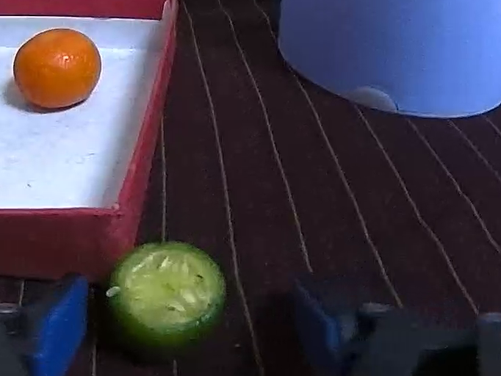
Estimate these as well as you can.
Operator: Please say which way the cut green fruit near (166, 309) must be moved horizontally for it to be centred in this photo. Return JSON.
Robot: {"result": "right"}
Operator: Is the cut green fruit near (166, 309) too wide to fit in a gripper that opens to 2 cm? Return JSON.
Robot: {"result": true}
